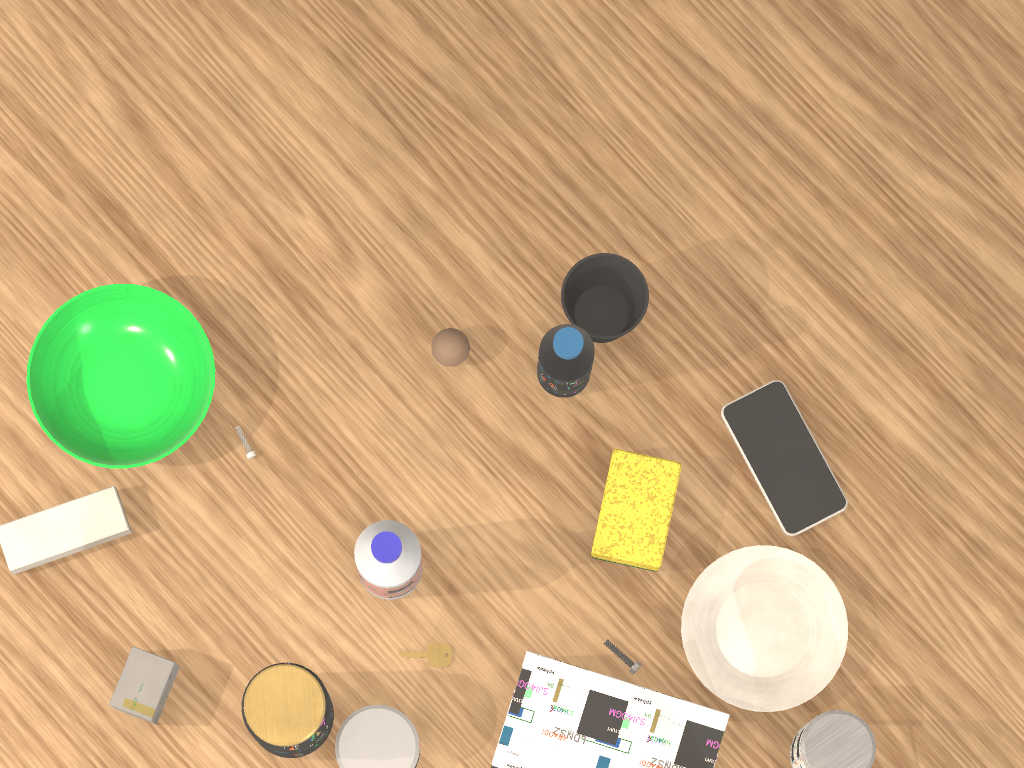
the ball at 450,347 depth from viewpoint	318 centimeters
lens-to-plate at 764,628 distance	316 centimeters
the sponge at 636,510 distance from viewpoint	315 centimeters
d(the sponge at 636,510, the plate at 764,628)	18 centimeters
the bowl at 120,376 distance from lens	320 centimeters
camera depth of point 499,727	315 centimeters
